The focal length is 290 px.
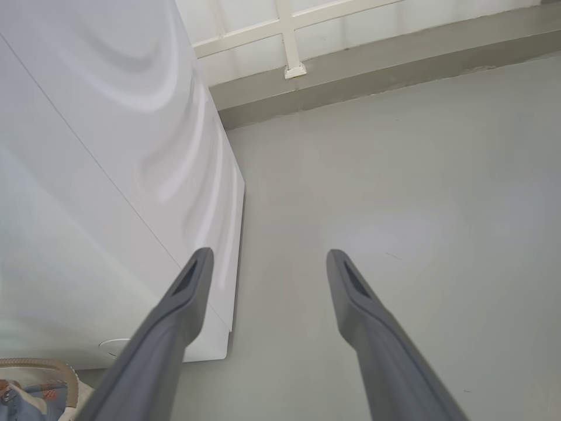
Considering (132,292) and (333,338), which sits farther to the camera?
(333,338)

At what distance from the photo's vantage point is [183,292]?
0.074 meters

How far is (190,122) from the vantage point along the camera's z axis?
1.397 ft

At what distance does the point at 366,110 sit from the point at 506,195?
0.428 meters

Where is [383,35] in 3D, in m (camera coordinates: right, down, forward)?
(0.340, -0.577, 0.952)

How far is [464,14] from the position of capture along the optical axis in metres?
0.921

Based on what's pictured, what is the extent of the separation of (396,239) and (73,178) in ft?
1.552

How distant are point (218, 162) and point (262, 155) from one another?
0.280 metres

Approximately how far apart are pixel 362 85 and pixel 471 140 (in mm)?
346

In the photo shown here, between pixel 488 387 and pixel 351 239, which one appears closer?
pixel 488 387

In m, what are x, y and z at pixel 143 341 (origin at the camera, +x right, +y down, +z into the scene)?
(-0.029, 0.028, 0.059)

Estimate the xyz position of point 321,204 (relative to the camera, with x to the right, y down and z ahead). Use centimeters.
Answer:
(8.6, -1.1, 60.7)

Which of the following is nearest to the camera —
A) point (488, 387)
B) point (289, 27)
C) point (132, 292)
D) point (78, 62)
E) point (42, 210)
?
point (42, 210)

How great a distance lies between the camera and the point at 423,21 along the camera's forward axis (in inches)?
36.62

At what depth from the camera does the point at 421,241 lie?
494 mm

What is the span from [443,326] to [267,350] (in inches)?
9.66

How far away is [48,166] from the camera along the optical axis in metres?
0.179

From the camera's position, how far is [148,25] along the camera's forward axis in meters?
0.341

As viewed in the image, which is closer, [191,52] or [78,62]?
[78,62]

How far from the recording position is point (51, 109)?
18.7 cm

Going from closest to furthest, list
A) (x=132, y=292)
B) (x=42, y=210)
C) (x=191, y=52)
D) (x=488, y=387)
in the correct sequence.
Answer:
(x=42, y=210) → (x=132, y=292) → (x=488, y=387) → (x=191, y=52)

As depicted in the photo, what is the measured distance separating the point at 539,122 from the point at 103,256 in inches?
32.62

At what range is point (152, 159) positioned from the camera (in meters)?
0.306
